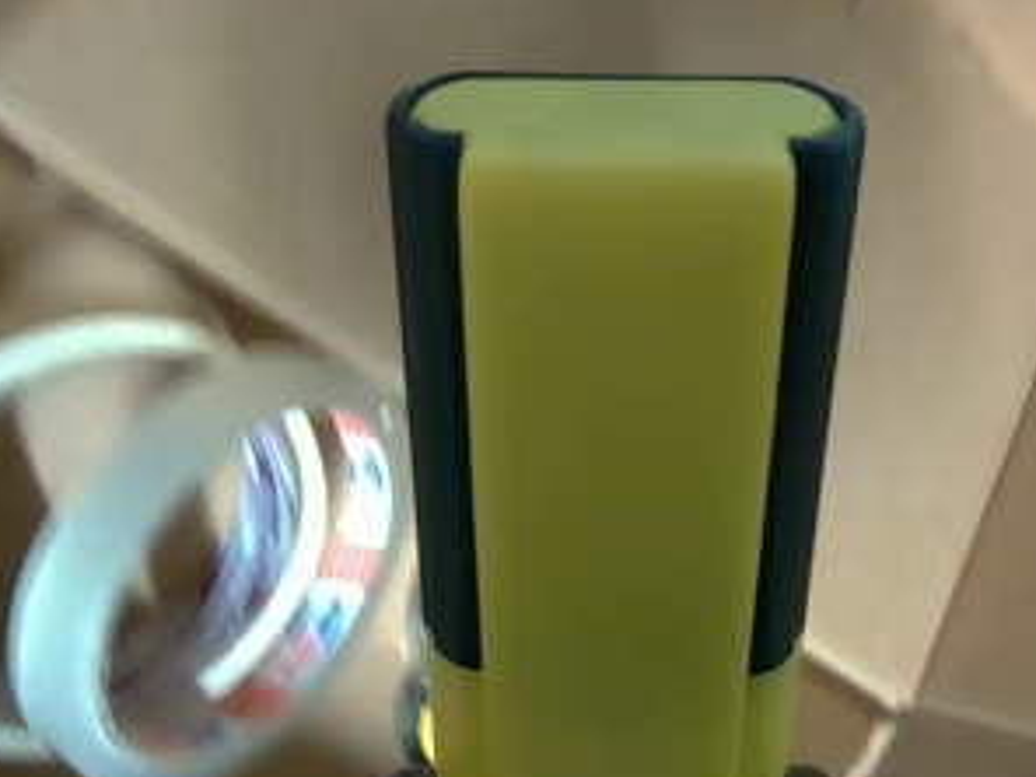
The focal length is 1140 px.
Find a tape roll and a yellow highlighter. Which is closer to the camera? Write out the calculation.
Tape roll: pixel (92, 540), depth ≈ 20.1 cm
Yellow highlighter: pixel (624, 208), depth ≈ 6.0 cm
Depths: 6.0 < 20.1
Answer: yellow highlighter
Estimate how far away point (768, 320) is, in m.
0.063
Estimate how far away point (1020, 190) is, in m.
0.246
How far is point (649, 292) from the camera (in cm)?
6.2
